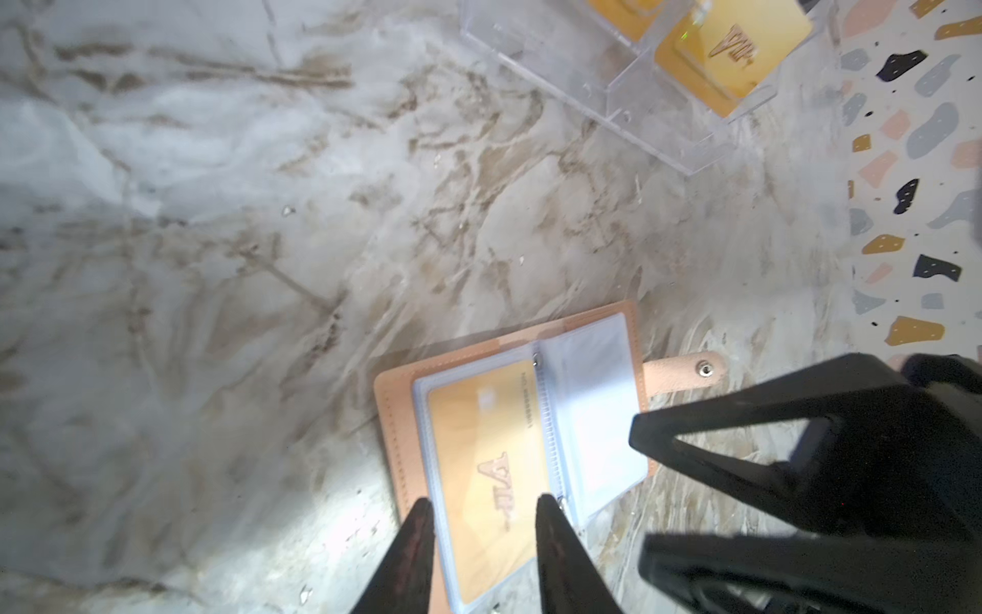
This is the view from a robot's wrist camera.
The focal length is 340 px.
1. Question for the scene: gripper goes 0.05 m ahead in its facing direction — is the sleeves @ x=589, y=414 still beyond it?
yes
2. What is the fingertip distance to the card holder @ x=396, y=409, in metres? Reply in plain English.
Straight-line range from the fingertips to the card holder @ x=396, y=409: 0.054 m.
3. Tell me whether the sleeves @ x=589, y=414 is left or right of the end effector. Reply in plain English.
To center on the sleeves @ x=589, y=414, the arm must translate right.
4. left/right distance from the fingertips to the credit card @ x=478, y=457
Measure in metres. Reply in plain English.
The left-right offset of the credit card @ x=478, y=457 with respect to the end effector is 0.003 m left.
5. How far should the end effector advance along its axis to be level with the credit card @ x=478, y=457, in metres? Reply in plain English.
The approach depth from the fingertips to the credit card @ x=478, y=457 is about 0.046 m.
